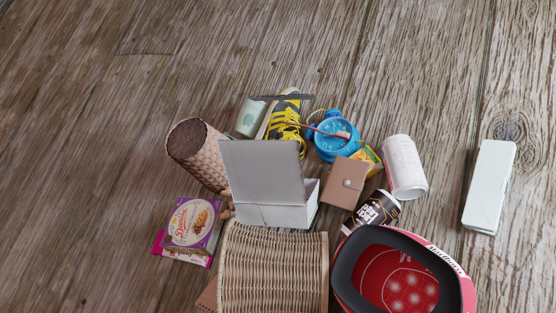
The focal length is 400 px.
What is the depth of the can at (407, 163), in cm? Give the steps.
Opposite edges: (393, 135), (412, 199)
Physical size parallel to the image plane ≈ 15.1 cm
Size in pixels = √((412 - 393)² + (199 - 135)²) = 67 px
Depth = focal length · physical size / size in pixels = 400 · 15.1 / 67 = 90.1 cm
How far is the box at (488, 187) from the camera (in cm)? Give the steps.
Opposite edges: (501, 140), (477, 231)
Physical size parallel to the image plane ≈ 19.4 cm
Size in pixels = √((501 - 477)² + (231 - 140)²) = 94 px
Depth = focal length · physical size / size in pixels = 400 · 19.4 / 94 = 82.6 cm
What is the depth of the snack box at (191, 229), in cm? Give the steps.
Opposite edges: (164, 231), (221, 231)
Physical size parallel to the image plane ≈ 14.9 cm
Size in pixels = 221 - 164 = 57 px
Depth = focal length · physical size / size in pixels = 400 · 14.9 / 57 = 104.6 cm
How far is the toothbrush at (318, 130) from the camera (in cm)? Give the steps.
Opposite edges: (280, 120), (349, 138)
Physical size parallel to the image plane ≈ 17.6 cm
Size in pixels = √((349 - 280)² + (138 - 120)²) = 71 px
Depth = focal length · physical size / size in pixels = 400 · 17.6 / 71 = 99.2 cm
